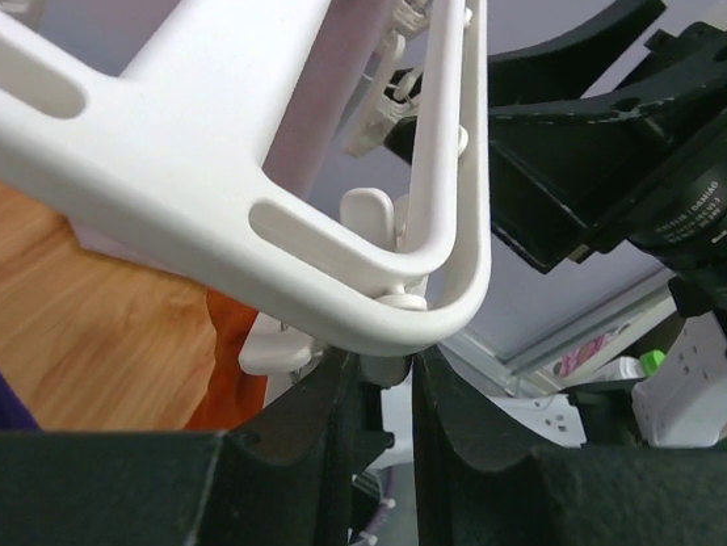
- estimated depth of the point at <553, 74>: 22.0 centimeters
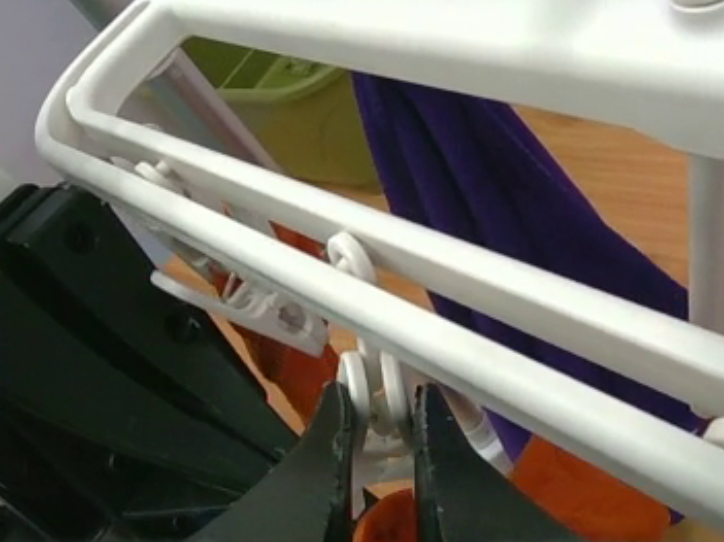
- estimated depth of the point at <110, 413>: 18.1 centimeters
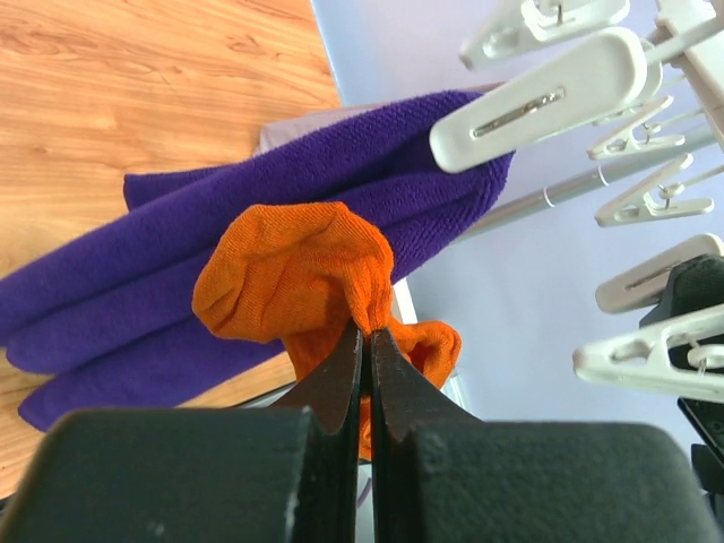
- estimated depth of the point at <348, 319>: 14.2 centimeters
